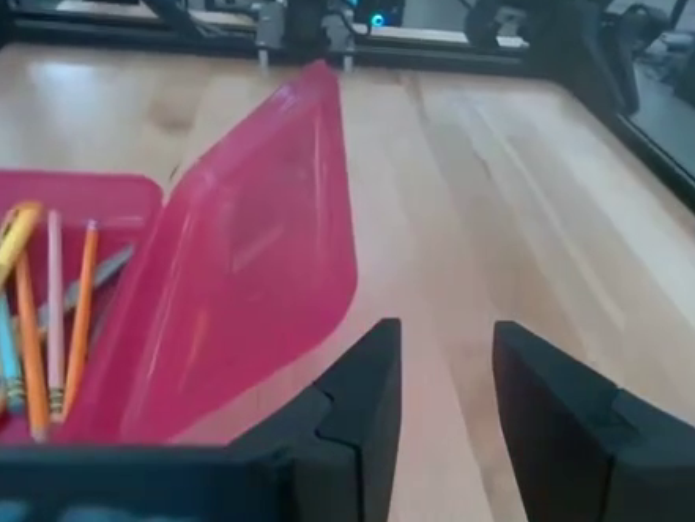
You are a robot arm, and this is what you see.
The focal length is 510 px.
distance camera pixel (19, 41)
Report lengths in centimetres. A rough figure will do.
62 centimetres
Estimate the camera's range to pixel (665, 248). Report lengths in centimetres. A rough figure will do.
42 centimetres
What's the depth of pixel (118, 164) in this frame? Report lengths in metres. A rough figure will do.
0.45 metres
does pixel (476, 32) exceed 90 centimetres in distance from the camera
No
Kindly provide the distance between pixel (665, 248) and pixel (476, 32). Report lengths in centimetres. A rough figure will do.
25 centimetres
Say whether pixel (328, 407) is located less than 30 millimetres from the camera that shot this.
No
